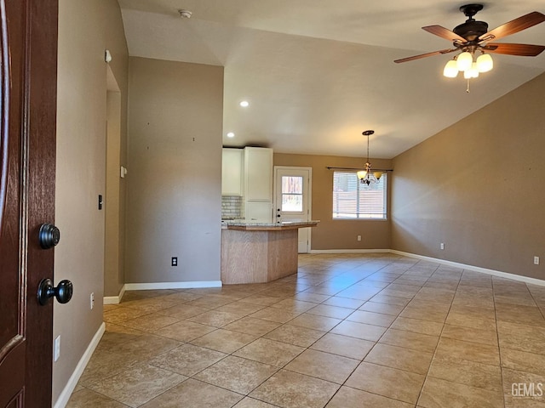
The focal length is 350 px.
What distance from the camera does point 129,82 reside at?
4.42 meters

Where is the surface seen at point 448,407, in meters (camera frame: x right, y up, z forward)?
(0.98, -1.13, 1.95)

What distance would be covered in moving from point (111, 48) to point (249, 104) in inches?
115

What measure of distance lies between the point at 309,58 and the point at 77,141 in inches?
134

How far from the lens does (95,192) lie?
8.88ft

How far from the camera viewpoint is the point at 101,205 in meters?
2.93

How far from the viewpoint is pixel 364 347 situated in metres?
2.80

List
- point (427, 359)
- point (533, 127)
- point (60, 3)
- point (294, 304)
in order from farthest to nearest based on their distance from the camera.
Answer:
point (533, 127), point (294, 304), point (427, 359), point (60, 3)

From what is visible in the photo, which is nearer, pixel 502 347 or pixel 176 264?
pixel 502 347

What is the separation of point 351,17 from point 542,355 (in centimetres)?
341

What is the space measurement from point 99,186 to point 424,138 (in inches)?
271

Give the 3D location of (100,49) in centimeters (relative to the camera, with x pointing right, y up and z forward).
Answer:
(-136, 122, 278)

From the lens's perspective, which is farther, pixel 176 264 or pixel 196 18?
pixel 176 264

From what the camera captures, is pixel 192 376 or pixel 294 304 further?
pixel 294 304

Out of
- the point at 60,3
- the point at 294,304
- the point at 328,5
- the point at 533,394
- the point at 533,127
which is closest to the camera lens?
the point at 60,3

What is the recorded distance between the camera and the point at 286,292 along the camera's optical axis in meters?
4.53

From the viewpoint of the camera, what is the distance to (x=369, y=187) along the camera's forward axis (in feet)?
29.3

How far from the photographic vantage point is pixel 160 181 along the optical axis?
4523 millimetres

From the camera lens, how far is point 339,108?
20.2 ft

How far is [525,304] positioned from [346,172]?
202 inches

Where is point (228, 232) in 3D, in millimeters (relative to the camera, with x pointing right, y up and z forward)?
(-606, -394, 4867)

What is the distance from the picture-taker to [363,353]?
8.80ft

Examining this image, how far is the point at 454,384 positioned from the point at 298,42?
3870 millimetres
